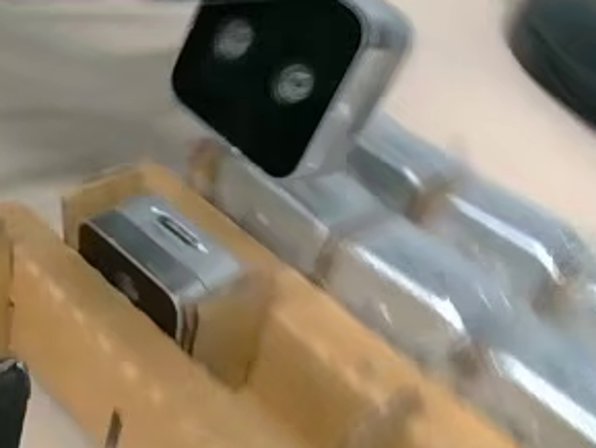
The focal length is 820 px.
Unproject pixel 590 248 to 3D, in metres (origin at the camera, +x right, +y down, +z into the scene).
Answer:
(0.083, 0.008, 0.239)

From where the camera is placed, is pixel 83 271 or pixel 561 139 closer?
pixel 83 271

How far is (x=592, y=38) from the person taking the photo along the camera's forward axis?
0.443 m

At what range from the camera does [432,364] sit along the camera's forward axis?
0.195 m

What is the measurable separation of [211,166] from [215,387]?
0.252ft

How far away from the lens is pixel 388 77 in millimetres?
184

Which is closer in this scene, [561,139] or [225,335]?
[225,335]

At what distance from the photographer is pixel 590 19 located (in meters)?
0.460

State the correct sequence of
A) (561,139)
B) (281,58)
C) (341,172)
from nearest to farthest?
(281,58)
(341,172)
(561,139)

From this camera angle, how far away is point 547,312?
0.738 ft

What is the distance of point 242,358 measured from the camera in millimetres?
202

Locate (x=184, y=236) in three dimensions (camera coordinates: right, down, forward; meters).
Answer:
(-0.028, 0.003, 0.201)

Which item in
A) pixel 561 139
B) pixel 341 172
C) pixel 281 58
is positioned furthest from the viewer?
pixel 561 139

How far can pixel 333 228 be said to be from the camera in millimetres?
216

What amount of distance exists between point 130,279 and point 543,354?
0.328ft

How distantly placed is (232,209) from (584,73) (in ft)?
0.862

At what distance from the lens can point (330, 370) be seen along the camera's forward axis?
198 millimetres

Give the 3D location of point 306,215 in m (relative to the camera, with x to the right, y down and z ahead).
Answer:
(0.002, -0.002, 0.217)

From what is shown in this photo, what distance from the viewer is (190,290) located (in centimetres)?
18.7

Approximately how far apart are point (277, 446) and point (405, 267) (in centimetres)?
6.4

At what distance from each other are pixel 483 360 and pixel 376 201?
0.058 m

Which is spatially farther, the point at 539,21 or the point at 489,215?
the point at 539,21

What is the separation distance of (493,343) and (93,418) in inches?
3.94
